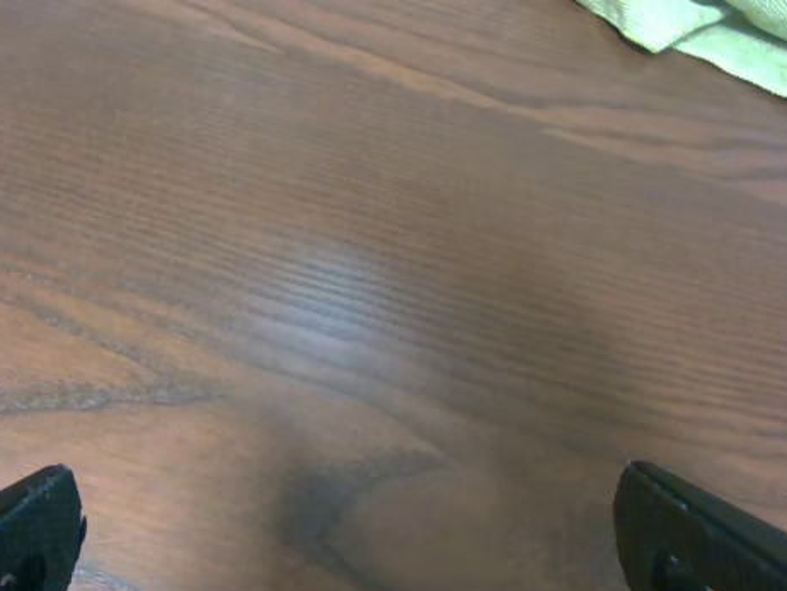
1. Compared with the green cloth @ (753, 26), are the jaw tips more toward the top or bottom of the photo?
bottom
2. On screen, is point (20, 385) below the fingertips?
no
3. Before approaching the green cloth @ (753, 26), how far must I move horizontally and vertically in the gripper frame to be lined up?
26.3 centimetres right / 8.8 centimetres up
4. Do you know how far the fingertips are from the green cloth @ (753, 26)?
42.6 centimetres
